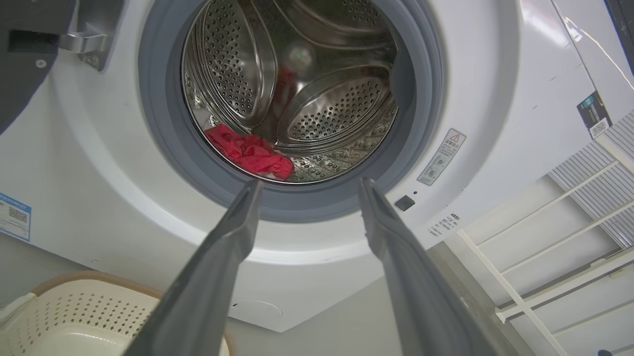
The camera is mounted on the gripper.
camera depth of the clothes seen at [247, 153]: 47 centimetres
point [141, 46] distance from viewpoint: 24 centimetres
point [240, 53] distance to camera: 61 centimetres
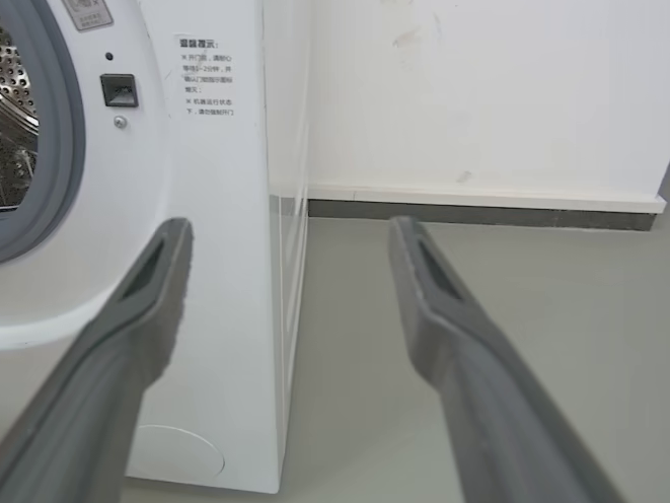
camera depth of point [212, 348]: 43 centimetres
the dark skirting strip seen at [487, 214] distance from viewpoint: 105 centimetres
point [416, 450] distance to camera: 66 centimetres
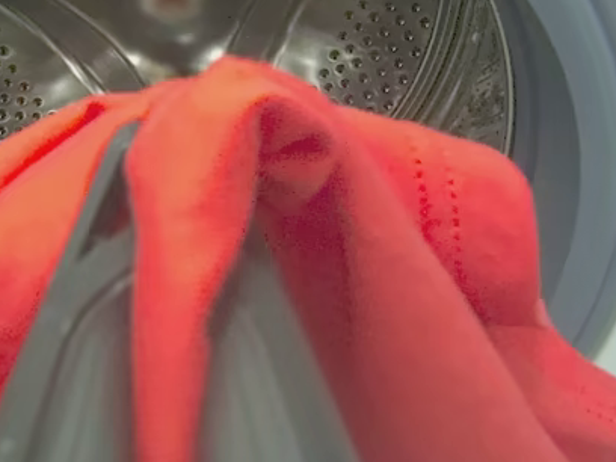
camera depth of the steel drum seen at [67, 12]: 59 centimetres
point [565, 290] distance from viewpoint: 32 centimetres
point [36, 64] distance to camera: 62 centimetres
